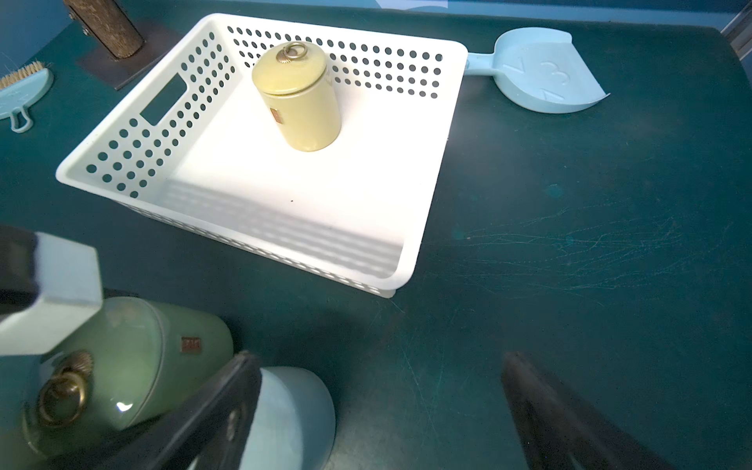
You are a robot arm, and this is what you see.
1. Someone sees this photo directly on a screen. Which half, right or left, should they look at to find the green canister at column 133, row 361?
[1] right
[2] left
2
2. If a cloth is pulled across the picture starting from the left edge, which gets covered first: the green canister at column 133, row 361 or the yellow tea canister at column 298, row 97?
[1] the yellow tea canister
[2] the green canister
2
3. Tearing strips off a print of this image starting at its bottom, which of the yellow tea canister at column 298, row 97 or the pale blue canister at column 284, row 411 is torn away first?
[1] the yellow tea canister
[2] the pale blue canister
2
4. From the camera's perspective, if the gripper moves sideways to knock the yellow tea canister at column 298, row 97 aside, is the gripper side farthest from the yellow tea canister at column 298, row 97 its right or left?
[1] right
[2] left
1
